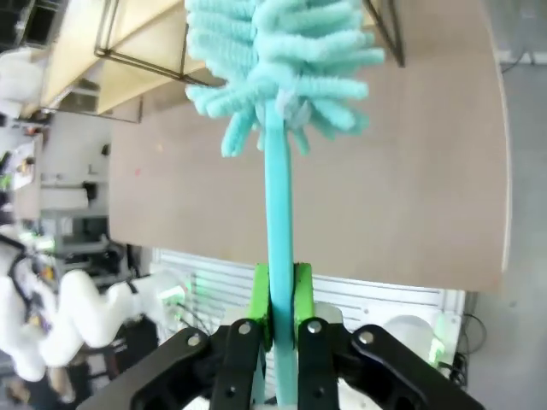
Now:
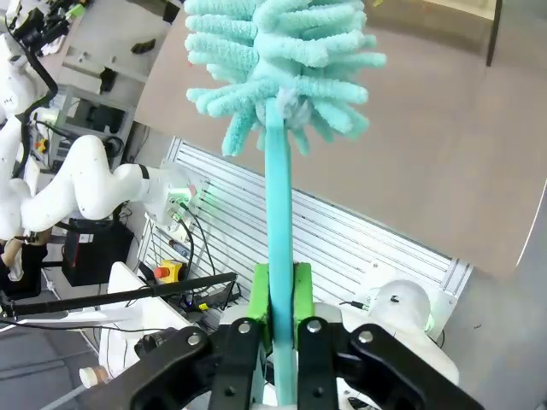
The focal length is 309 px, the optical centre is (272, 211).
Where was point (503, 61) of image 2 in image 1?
[415, 56]
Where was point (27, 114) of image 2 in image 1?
[11, 273]
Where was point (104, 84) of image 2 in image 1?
[89, 192]
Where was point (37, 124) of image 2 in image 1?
[37, 254]
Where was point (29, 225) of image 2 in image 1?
[52, 362]
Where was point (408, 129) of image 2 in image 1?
[341, 176]
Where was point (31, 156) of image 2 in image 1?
[43, 284]
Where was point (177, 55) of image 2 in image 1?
[123, 167]
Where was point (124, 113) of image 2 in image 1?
hidden
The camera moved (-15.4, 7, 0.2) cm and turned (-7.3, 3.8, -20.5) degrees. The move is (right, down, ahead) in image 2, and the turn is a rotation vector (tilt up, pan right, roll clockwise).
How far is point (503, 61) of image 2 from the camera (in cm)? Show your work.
Match in image 1: (415, 56)
Lens distortion: too large to triangulate
Estimated depth ~ 45.6 cm
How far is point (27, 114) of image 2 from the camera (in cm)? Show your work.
Match in image 1: (11, 273)
Lens distortion: too large to triangulate
Estimated depth ~ 57.8 cm
